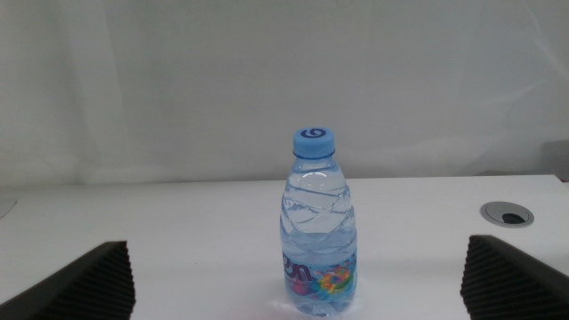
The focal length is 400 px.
<question>Please report the distance between the lens and the grey round grommet located at (507, 214).
A. 1.191 meters B. 0.756 meters C. 0.480 meters D. 1.877 meters</question>
<answer>C</answer>
<question>How far does the grey round grommet located at (507, 214) sit to either side of the jaws?
A. 0.259 meters to the left B. 0.259 meters to the right</question>
<answer>B</answer>
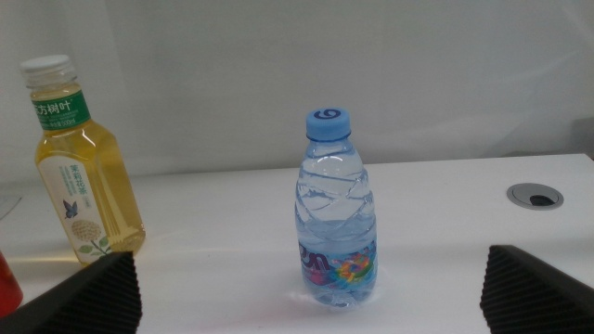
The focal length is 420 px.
<question>Please report the distance between the lens and the bottle located at (335, 211).
A. 0.567 meters B. 0.089 meters C. 0.165 meters D. 0.306 meters</question>
<answer>D</answer>
<question>How far does the bottle located at (335, 211) sit to either side of the jaws?
A. 0.023 meters to the left B. 0.023 meters to the right</question>
<answer>B</answer>
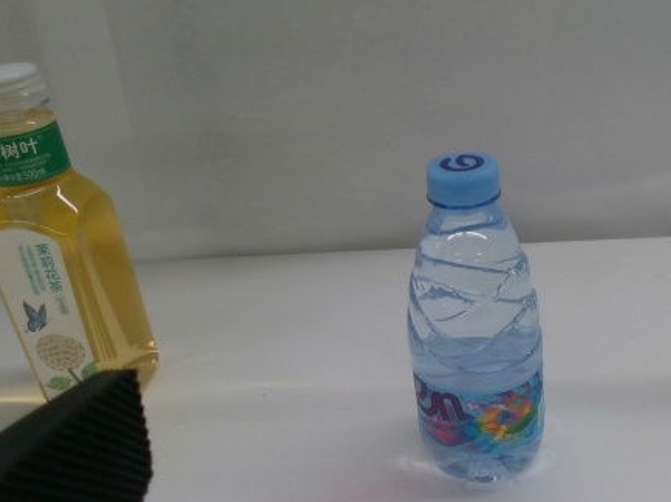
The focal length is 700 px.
<question>Please report the distance between the lens and the yellow bottle located at (51, 243).
A. 0.375 meters B. 0.647 meters C. 0.218 meters</question>
<answer>A</answer>
<question>How far does the yellow bottle located at (51, 243) sit to either side of the jaws?
A. 0.198 meters to the left B. 0.198 meters to the right</question>
<answer>A</answer>
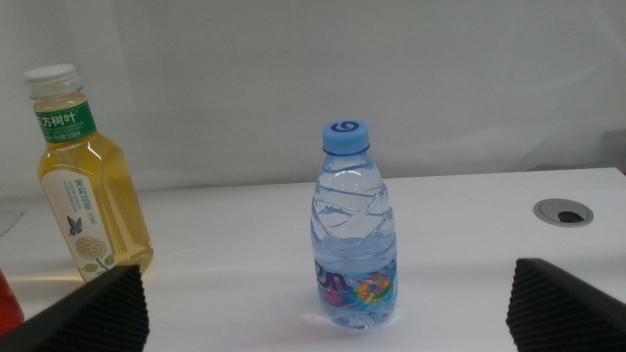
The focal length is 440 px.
<question>Please report the distance between the lens and the bottle located at (83, 175).
A. 0.374 meters B. 0.253 meters C. 0.820 meters D. 0.554 meters</question>
<answer>A</answer>
<question>How far does the small round grey fitting located at (563, 213) sit to either side of the jaws?
A. 0.261 meters to the right B. 0.261 meters to the left</question>
<answer>A</answer>
